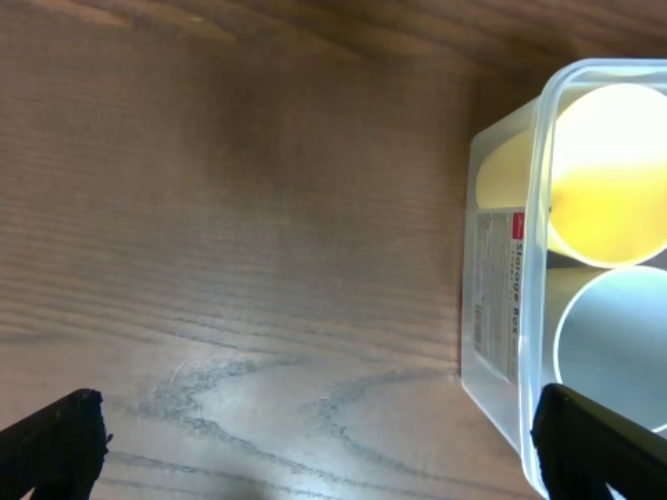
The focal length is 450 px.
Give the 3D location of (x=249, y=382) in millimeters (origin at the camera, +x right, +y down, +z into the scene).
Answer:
(-51, 81, 272)

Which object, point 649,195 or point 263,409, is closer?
point 649,195

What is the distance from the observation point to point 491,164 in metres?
0.247

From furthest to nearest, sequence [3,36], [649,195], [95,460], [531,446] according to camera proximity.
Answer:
[3,36]
[649,195]
[531,446]
[95,460]

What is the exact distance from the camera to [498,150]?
24.0 cm

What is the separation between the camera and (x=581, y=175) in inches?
10.30

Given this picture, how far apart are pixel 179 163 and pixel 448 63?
0.170 metres

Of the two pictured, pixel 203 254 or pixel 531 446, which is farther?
pixel 203 254

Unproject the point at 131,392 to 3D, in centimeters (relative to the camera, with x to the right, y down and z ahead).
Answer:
(-12.1, 8.5, 26.2)

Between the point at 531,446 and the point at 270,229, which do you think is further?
the point at 270,229

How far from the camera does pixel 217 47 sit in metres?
0.255

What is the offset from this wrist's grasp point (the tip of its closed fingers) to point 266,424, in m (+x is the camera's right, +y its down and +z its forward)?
(-0.036, 0.073, 0.180)

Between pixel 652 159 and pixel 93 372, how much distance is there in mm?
313

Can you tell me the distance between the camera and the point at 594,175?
0.252 m

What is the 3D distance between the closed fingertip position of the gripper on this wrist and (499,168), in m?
0.180

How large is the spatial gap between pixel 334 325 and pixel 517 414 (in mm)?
114

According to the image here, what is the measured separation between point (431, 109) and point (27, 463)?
0.261 metres

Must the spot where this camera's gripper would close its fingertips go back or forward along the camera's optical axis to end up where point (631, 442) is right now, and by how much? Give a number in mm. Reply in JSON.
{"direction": "back", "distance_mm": 25}

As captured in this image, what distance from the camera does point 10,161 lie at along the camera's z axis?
0.244 m

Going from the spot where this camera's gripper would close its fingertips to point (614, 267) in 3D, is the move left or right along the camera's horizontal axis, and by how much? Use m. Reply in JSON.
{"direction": "right", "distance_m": 0.126}

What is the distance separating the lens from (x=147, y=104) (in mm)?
252

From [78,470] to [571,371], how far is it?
0.250 meters

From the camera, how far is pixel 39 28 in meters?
0.241

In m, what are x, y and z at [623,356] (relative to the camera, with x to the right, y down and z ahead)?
(0.153, 0.056, 0.245)

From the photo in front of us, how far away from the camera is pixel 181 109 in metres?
0.255

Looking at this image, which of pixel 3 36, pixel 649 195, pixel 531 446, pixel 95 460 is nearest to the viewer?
pixel 95 460

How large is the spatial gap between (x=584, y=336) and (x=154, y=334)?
10.01 inches
